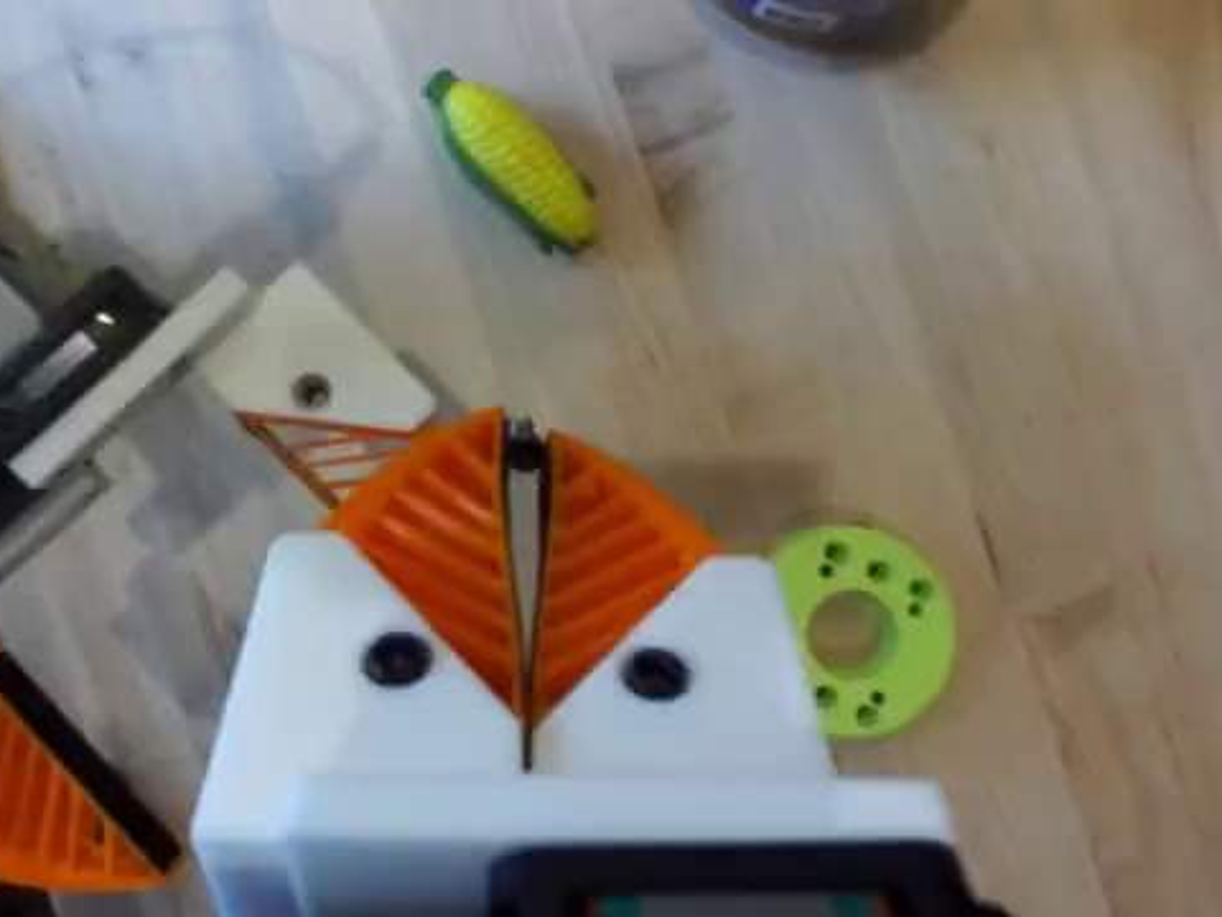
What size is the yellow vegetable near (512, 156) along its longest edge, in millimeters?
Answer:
99 millimeters end to end.
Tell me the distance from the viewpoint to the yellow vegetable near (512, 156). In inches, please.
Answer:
The camera is 15.6 inches from the yellow vegetable near (512, 156).
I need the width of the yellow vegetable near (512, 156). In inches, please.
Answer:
Just about 1.4 inches.
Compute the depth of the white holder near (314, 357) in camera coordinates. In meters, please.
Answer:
Estimated at 0.253 meters.
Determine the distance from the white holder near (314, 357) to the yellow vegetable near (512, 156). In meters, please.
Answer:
They're about 0.183 meters apart.
